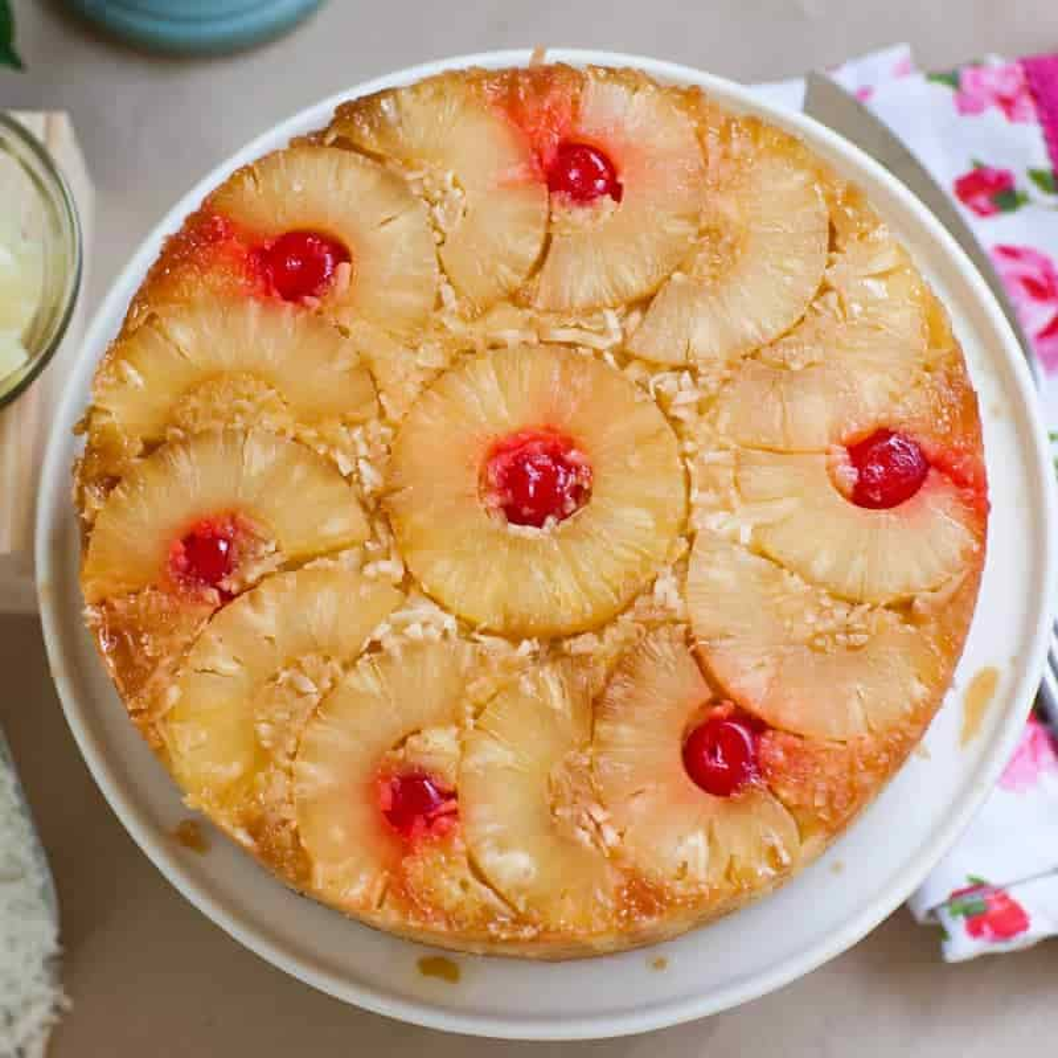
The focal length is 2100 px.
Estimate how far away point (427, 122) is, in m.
0.60
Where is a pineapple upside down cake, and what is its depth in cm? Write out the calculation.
Pixel: (533, 508)
Opposite edges: (83, 574), (976, 442)
Size in pixels = sqrt((976 - 83)^2 + (574 - 442)^2) = 903 px
Physical size: about 24.3 cm
Depth = focal length * physical size / size in pixels = 2100 * 24.3 / 903 = 56.5 cm
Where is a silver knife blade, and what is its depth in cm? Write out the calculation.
Pixel: (910, 176)
Opposite edges: (815, 73), (1040, 380)
Size in pixels = sqrt((1040 - 815)^2 + (380 - 73)^2) = 381 px
Physical size: about 12.4 cm
Depth = focal length * physical size / size in pixels = 2100 * 12.4 / 381 = 68.3 cm
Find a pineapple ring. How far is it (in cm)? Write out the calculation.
Pixel: (534, 557)
Opposite edges: (389, 480), (685, 507)
Size in pixels = sqrt((685 - 389)^2 + (507 - 480)^2) = 297 px
Physical size: about 8.0 cm
Depth = focal length * physical size / size in pixels = 2100 * 8.0 / 297 = 56.6 cm
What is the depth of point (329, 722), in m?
0.55
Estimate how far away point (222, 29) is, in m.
0.76
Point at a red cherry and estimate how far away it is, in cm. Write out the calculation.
Pixel: (537, 478)
Opposite edges: (486, 474), (590, 482)
Size in pixels = sqrt((590 - 486)^2 + (482 - 474)^2) = 104 px
Physical size: about 2.8 cm
Depth = focal length * physical size / size in pixels = 2100 * 2.8 / 104 = 56.5 cm
